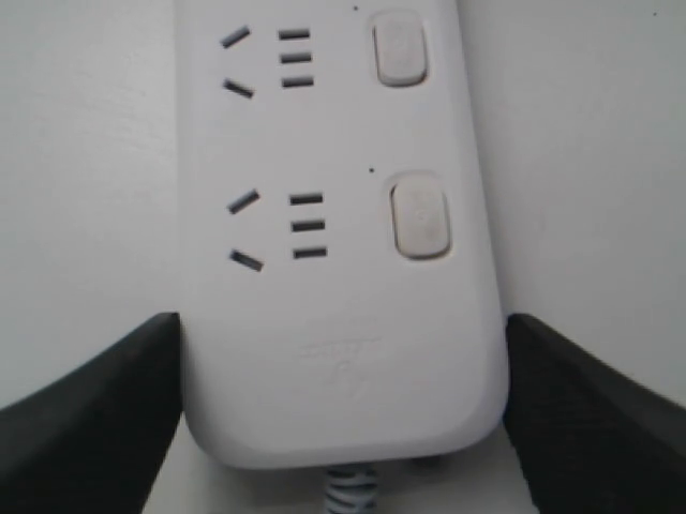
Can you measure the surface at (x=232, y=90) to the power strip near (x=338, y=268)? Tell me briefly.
Roughly 5 centimetres.
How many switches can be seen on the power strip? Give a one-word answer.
Two
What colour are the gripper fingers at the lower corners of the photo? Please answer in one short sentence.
The gripper fingers are black.
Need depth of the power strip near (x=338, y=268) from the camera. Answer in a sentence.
It's 11 centimetres away.
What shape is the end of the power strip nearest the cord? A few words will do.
Squared-off with rounded corners
